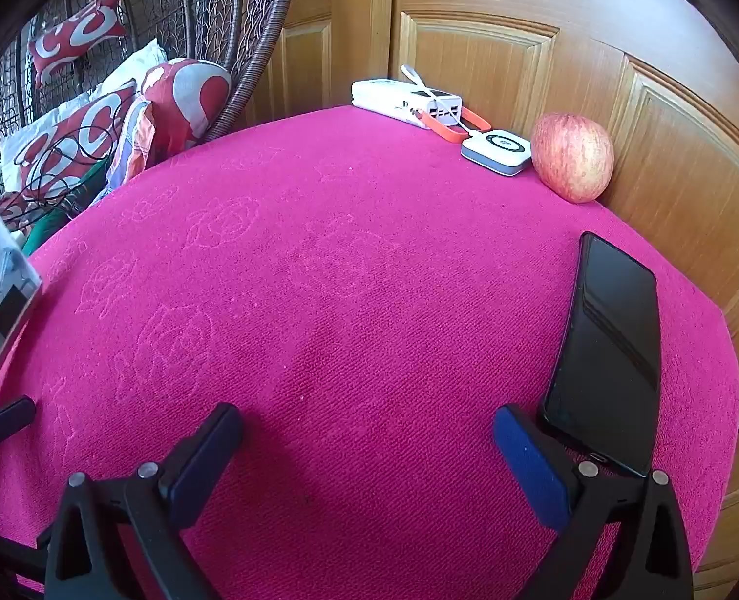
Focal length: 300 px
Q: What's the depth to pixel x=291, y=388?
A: Estimated at 12 cm.
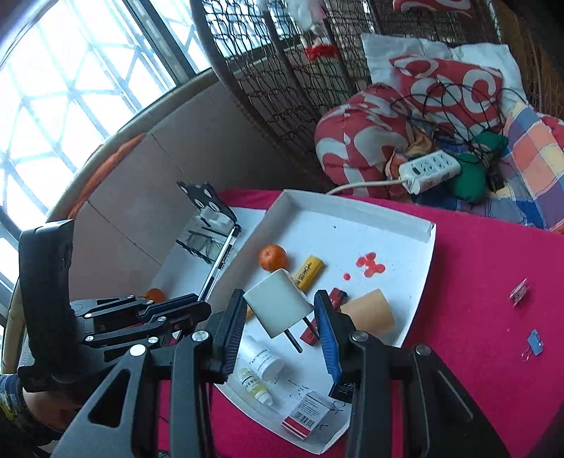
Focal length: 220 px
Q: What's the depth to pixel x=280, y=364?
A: Estimated at 23 cm.
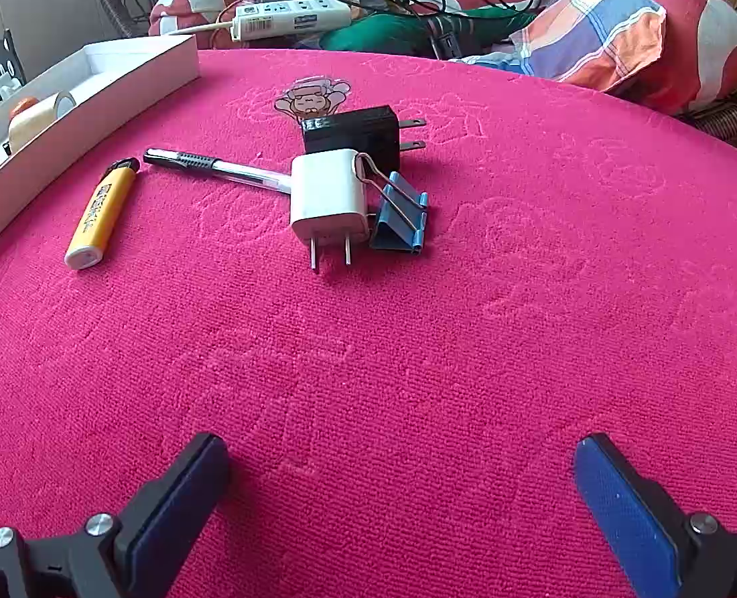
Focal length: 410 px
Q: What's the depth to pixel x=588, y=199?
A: Estimated at 18 cm.
